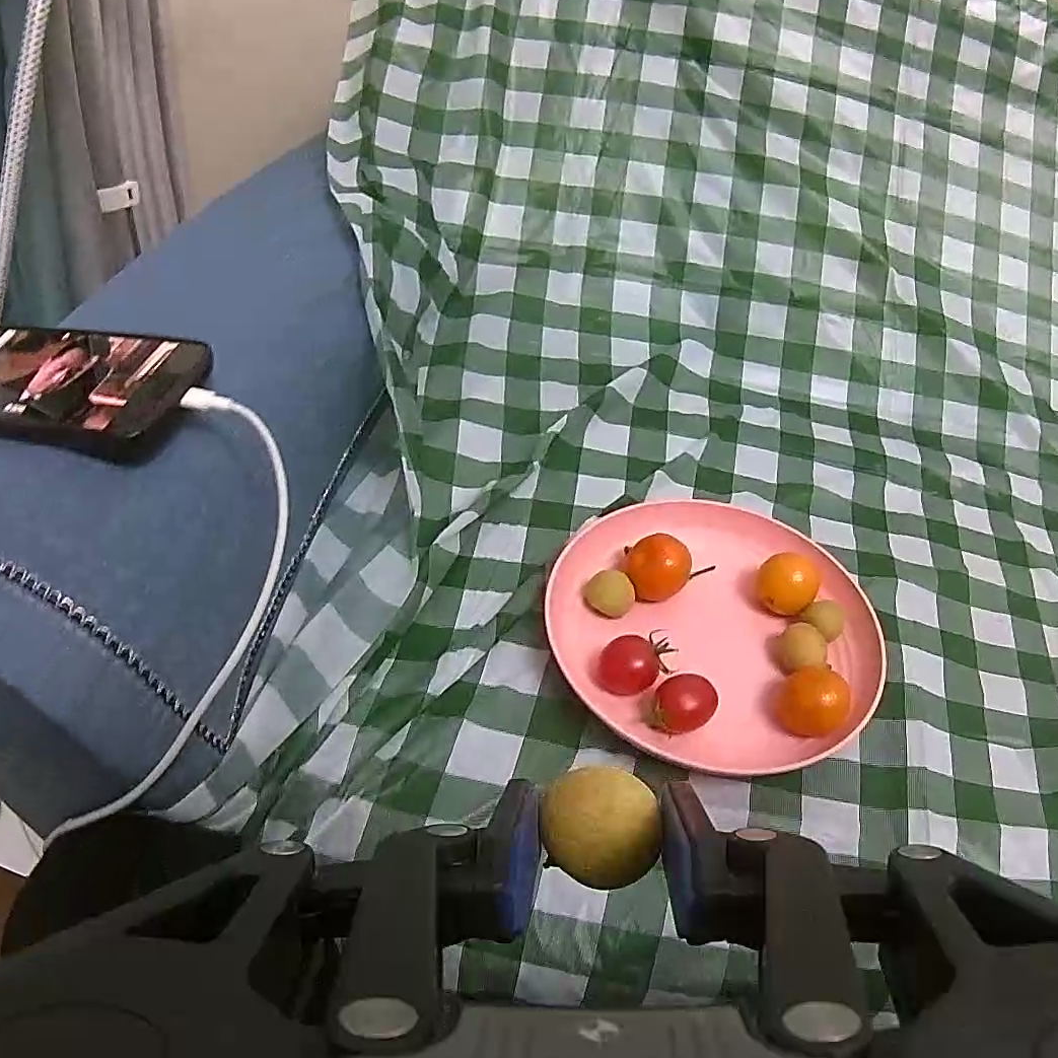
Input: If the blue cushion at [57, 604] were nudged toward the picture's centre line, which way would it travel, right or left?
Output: Right.
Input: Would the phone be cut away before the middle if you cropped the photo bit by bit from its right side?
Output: No.
